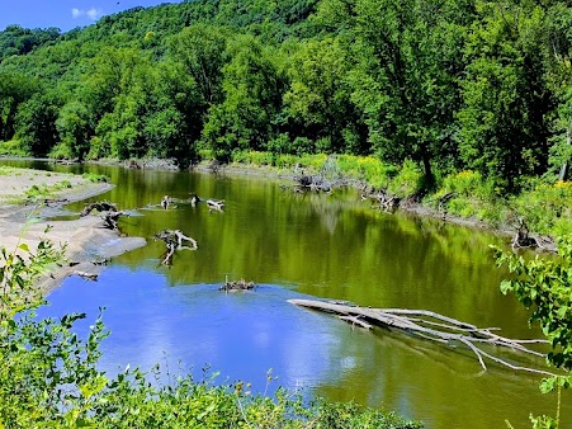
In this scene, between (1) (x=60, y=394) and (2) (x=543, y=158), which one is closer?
(1) (x=60, y=394)

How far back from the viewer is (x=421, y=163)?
49331 millimetres

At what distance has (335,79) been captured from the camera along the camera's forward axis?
6808cm

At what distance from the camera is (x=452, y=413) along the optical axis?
1474 centimetres

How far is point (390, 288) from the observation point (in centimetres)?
2476

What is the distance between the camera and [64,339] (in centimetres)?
691

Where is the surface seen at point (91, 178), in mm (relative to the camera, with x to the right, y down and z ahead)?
(-16565, -3090, 57183)

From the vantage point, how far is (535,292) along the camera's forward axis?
246 inches

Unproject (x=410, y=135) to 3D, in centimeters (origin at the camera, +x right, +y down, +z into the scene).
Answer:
(839, -548, 4839)

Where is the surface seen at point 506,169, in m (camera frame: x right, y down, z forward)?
(12.84, -2.68, 42.06)

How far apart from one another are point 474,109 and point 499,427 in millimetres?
31267

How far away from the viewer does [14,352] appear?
15.8 feet

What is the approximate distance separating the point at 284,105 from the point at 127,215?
129ft

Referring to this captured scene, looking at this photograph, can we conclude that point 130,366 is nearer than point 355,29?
Yes

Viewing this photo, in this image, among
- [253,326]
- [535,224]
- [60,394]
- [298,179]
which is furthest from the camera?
[298,179]

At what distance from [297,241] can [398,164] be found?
21.2m

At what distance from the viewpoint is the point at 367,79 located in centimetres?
5198

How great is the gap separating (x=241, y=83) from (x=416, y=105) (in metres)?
31.3

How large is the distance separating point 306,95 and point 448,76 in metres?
21.6

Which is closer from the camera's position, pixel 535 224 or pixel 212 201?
pixel 535 224

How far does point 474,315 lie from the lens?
72.4 feet

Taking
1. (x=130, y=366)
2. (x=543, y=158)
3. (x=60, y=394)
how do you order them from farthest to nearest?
(x=543, y=158) > (x=130, y=366) > (x=60, y=394)

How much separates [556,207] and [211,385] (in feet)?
86.7
